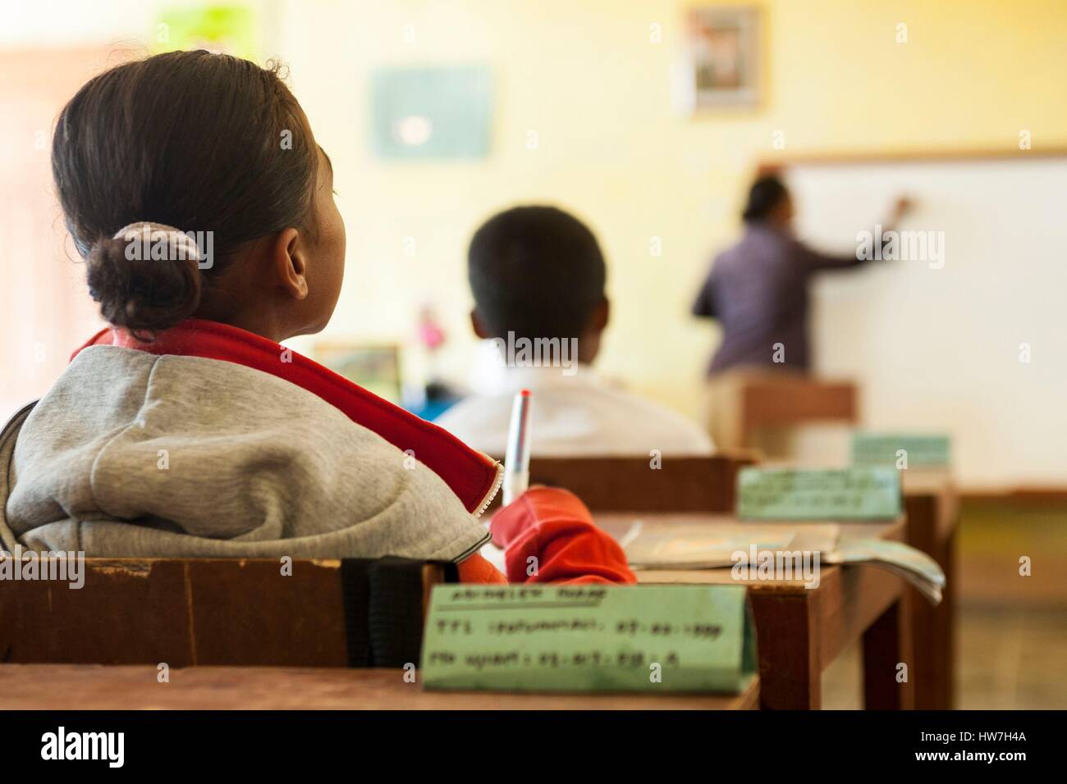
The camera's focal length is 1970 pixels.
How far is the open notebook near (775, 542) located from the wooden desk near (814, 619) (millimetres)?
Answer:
237 millimetres
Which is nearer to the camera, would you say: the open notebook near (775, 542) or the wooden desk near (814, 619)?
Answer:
the wooden desk
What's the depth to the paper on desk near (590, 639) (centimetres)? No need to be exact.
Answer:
114 centimetres
